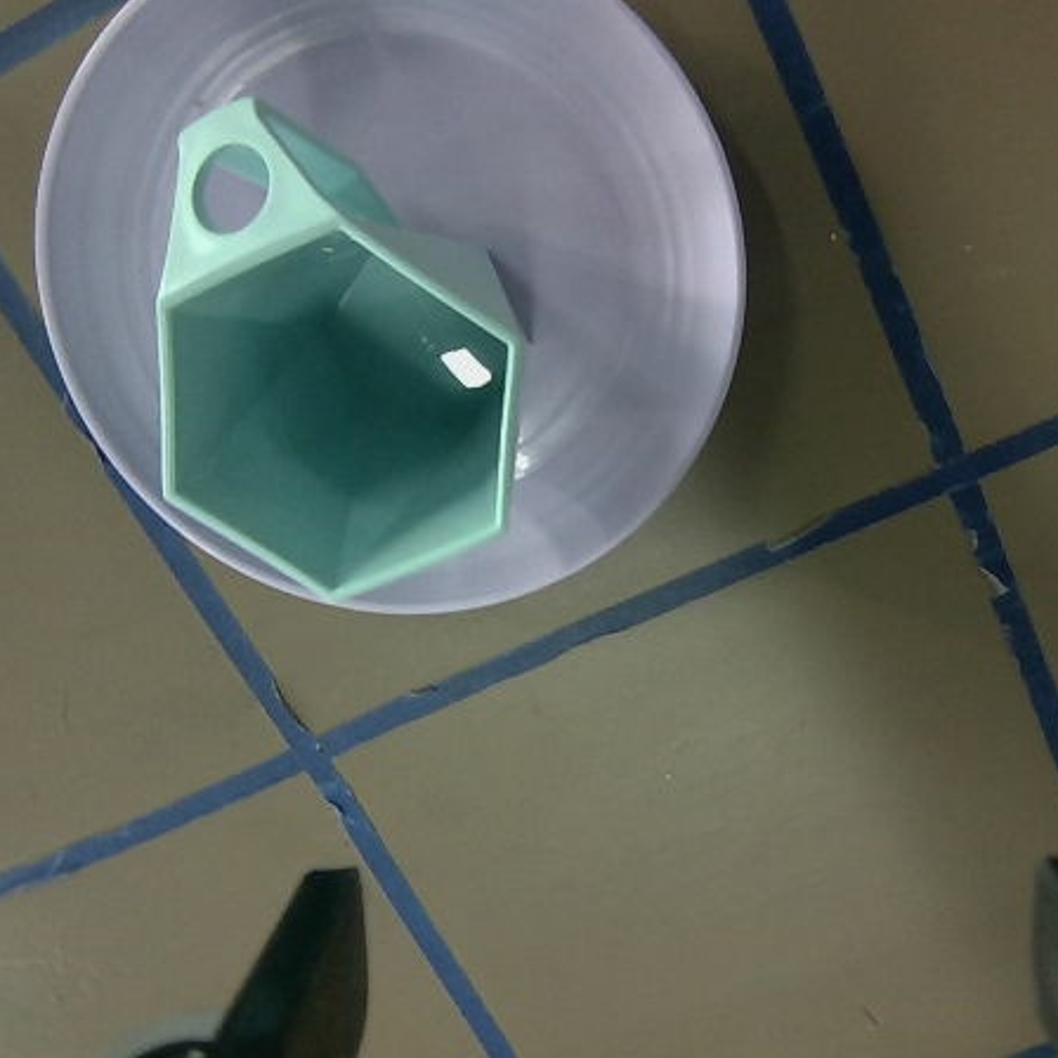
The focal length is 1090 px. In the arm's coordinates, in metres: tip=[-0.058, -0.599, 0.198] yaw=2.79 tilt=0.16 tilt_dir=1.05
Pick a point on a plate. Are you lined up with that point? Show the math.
Plate: at (518, 114)
Spot straight below the gripper: (663, 506)
Error right in the picture ~ -0.040 m
Error up in the picture ~ 0.122 m
Picture right, in the arm's axes = (cos(yaw), sin(yaw)) = (cos(2.79), sin(2.79)) = (-0.939, 0.344)
Picture up, in the arm's axes = (-sin(yaw), cos(yaw)) = (-0.344, -0.939)
Move = error right * picture right + error up * picture up = -0.040 * (-0.939, 0.344) + 0.122 * (-0.344, -0.939) = (-0.004, -0.128) m
New position = tip + move = (-0.058, -0.599) + (-0.004, -0.128) = (-0.062, -0.727) m
Distance to move = sqrt((-0.004)**2 + (-0.128)**2) = 0.128 m
Lined up (within 0.02 m)? 0.128 >= 0.02, so no
